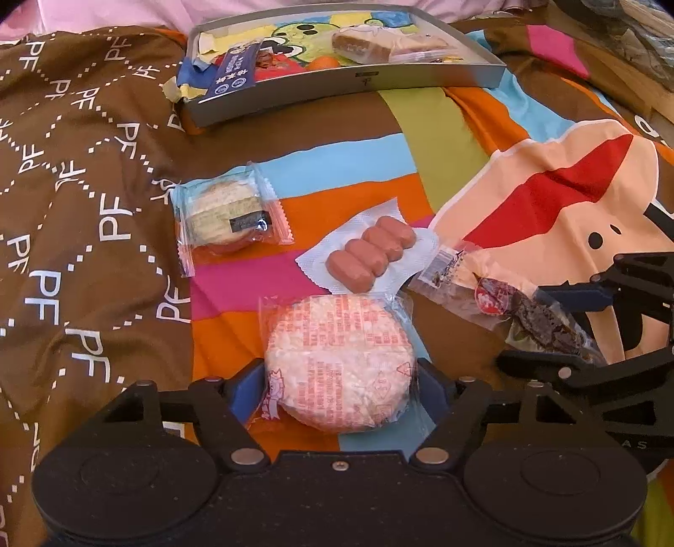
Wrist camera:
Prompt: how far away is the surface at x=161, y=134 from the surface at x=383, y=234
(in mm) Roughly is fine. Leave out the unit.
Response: 209

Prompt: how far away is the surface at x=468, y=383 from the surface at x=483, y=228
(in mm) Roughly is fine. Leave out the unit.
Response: 160

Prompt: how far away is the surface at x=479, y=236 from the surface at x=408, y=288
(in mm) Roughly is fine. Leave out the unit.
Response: 80

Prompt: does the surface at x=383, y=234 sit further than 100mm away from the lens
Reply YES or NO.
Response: YES

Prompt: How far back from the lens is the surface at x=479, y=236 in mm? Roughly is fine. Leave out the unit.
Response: 218

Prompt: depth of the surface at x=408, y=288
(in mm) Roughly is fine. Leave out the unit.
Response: 188

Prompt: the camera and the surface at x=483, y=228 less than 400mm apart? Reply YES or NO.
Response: YES

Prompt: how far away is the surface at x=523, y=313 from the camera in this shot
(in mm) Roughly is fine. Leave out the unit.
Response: 166

